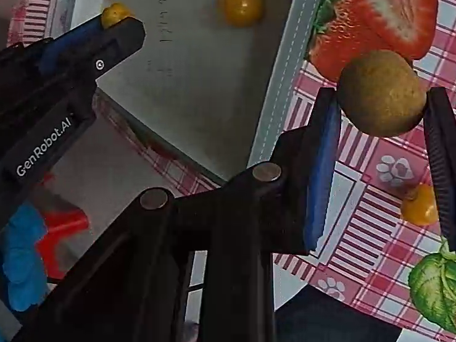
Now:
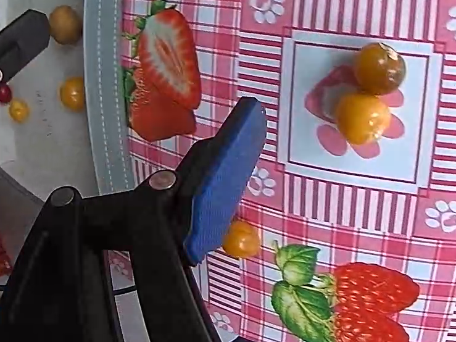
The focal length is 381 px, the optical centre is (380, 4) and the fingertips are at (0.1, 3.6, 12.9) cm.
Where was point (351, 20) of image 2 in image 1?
out of view
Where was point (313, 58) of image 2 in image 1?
out of view
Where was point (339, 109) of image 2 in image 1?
out of view
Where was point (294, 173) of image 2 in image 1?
out of view
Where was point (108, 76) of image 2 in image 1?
out of view
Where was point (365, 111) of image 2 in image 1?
out of view
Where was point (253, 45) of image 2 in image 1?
out of view
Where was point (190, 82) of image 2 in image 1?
[421, 30]
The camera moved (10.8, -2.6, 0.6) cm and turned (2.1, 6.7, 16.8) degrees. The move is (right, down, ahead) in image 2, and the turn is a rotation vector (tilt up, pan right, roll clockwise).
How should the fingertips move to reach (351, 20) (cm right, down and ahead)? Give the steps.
In image 1: out of view, so can't triangulate
Depth ≈ 17.8 cm
Right of the camera = (x - centre x) · depth / focal length = (351 - 380) · 17.8 / 381 = -1.4 cm
Down from the camera = (y - centre y) · depth / focal length = (20 - 4) · 17.8 / 381 = 0.7 cm
Offset = (right, down, depth) - fingertips = (-1.4, 0.7, 17.8) - (0.1, 3.6, 12.9) = (-1.5, -2.9, 4.9) cm
Between the fingers? no
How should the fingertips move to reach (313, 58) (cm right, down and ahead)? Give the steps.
In image 1: out of view, so can't triangulate
Depth ≈ 17.9 cm
Right of the camera = (x - centre x) · depth / focal length = (313 - 380) · 17.9 / 381 = -3.1 cm
Down from the camera = (y - centre y) · depth / focal length = (58 - 4) · 17.9 / 381 = 2.5 cm
Offset = (right, down, depth) - fingertips = (-3.1, 2.5, 17.9) - (0.1, 3.6, 12.9) = (-3.2, -1.1, 5.0) cm
Between the fingers? no
